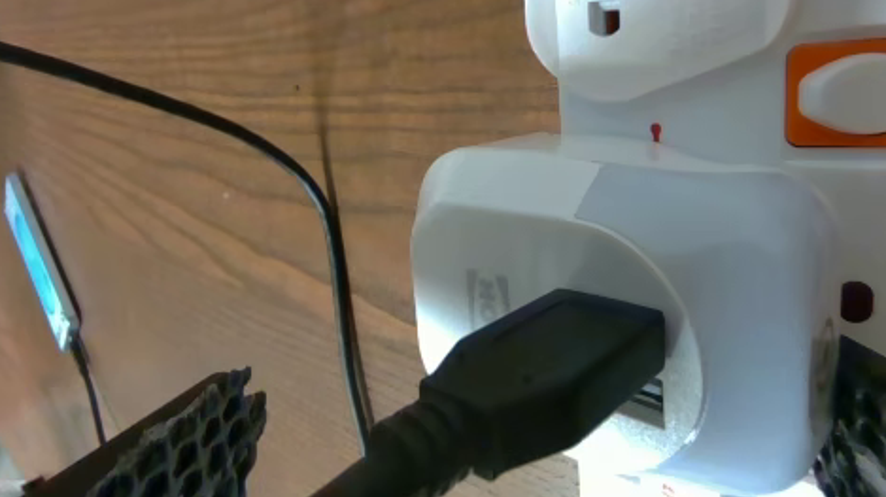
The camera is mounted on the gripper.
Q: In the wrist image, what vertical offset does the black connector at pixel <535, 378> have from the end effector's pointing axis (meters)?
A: up by 0.028 m
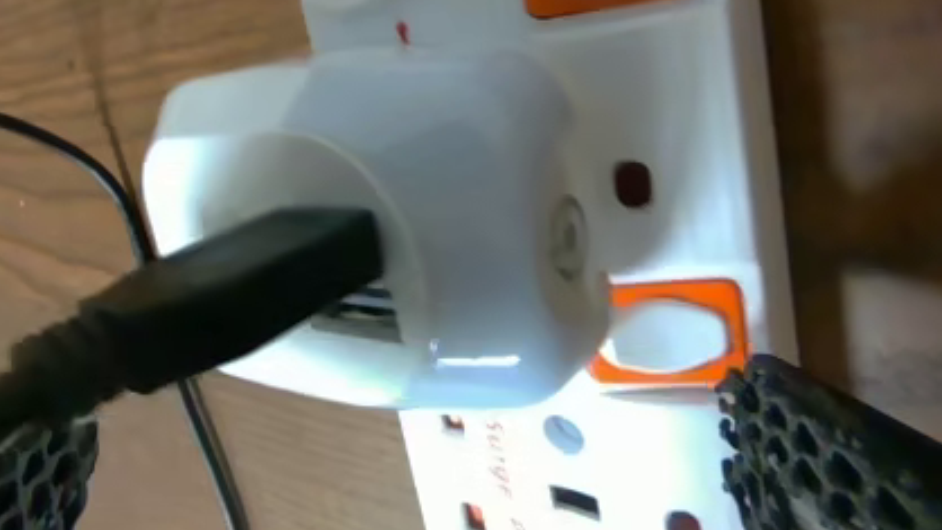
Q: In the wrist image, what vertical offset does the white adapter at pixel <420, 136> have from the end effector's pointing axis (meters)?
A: up by 0.041 m
